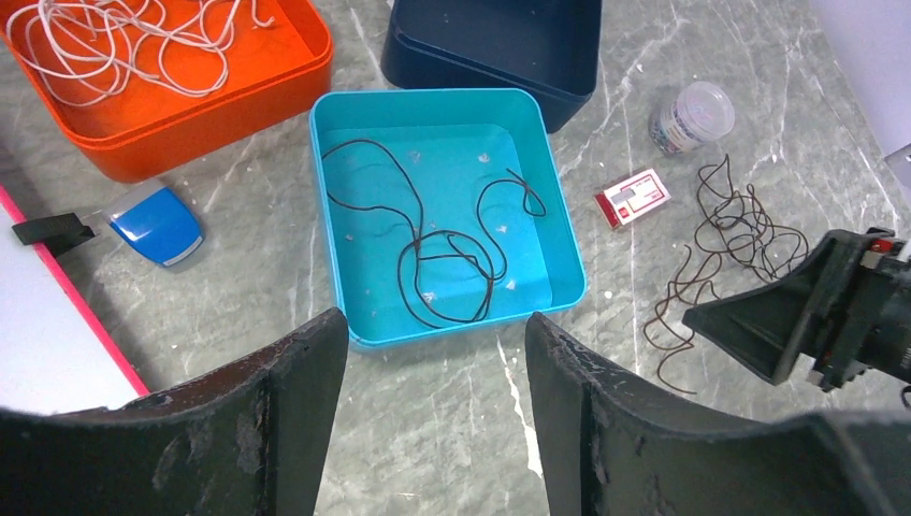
### If one sentence says the orange tray at (149, 128) is not left of centre and another says the orange tray at (149, 128) is not right of centre, which sentence is wrong, the second or the first?
A: the second
B: the first
B

### If the small red-and-white packet at (637, 194) is the target, is a leftward correction in the camera view the wrong move?
A: yes
B: no
A

